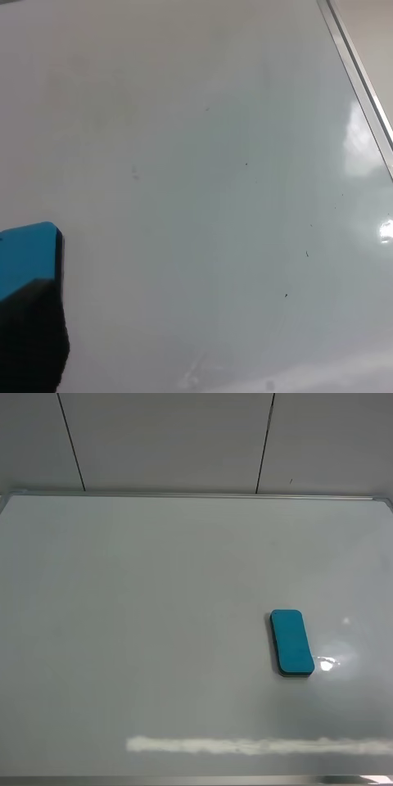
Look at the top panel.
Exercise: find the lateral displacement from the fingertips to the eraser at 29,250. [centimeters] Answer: Estimate: 18.4 centimeters left.
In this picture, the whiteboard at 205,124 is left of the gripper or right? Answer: Left, that's it.
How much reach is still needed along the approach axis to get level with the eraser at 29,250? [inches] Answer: About 9.8 inches along the axis.
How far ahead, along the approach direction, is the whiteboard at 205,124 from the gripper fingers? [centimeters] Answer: Roughly 35.7 centimeters ahead of the tips.
